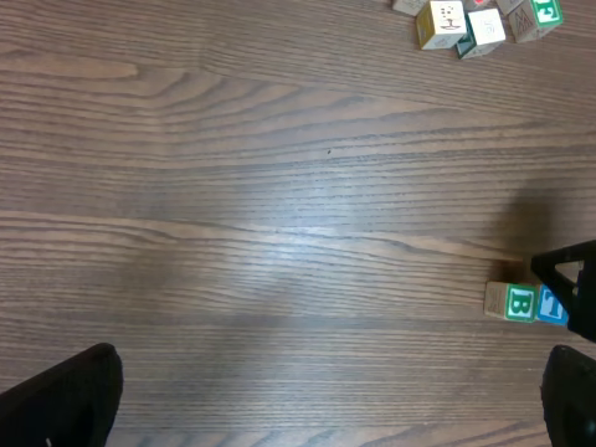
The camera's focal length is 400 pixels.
Input: Give the depth of the green block at x=510, y=302 relative to the camera. Use a full sentence.
Output: The estimated depth of the green block at x=510, y=302 from the camera is 34.1 centimeters.
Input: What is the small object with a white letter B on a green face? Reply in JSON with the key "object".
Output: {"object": "letter block"}
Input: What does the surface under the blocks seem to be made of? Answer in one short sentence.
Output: It seems to be made of wood, or something with a wood-grain finish.
Input: What's the lateral misalignment of the green block at x=510, y=302 relative to the jaws? Use a full sentence.
Output: Centering the tool tip on the green block at x=510, y=302 calls for a sideways translation of 15.8 centimeters right.
Input: Is the gripper to the left of the blue block at x=550, y=308 in the image? Answer yes or no.
Output: yes
Input: How far must the jaws travel forward to reach the level of the blue block at x=550, y=308? Use a full sentence.
Output: Depth-wise, along the approach, the blue block at x=550, y=308 lies in front of the fingers by 20.5 centimeters.
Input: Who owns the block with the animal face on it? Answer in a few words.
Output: Can't tell from the photo.
